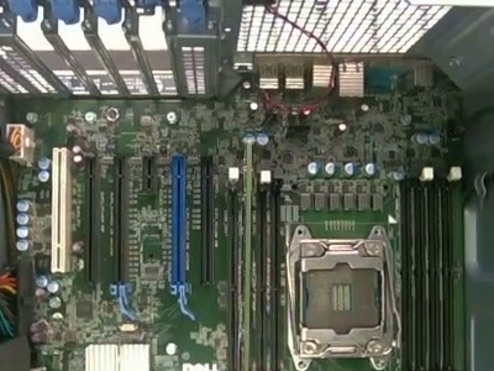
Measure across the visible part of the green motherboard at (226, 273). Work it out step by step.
True size ≈ 26.3 cm
Edges: (37, 277), (408, 270)
Apparent size = sqrt((408 - 37)^2 + (277 - 270)^2) = 371 px
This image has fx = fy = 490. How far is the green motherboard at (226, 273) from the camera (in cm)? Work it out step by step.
Distance = focal length * true size / apparent size = 490 * 26.3 / 371 = 34.7 cm
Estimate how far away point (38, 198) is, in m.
0.346
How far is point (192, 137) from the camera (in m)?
0.351
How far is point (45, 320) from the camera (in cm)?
34.4
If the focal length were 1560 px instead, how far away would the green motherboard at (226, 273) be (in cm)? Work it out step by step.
Distance = focal length * true size / apparent size = 1560 * 26.3 / 371 = 110.6 cm
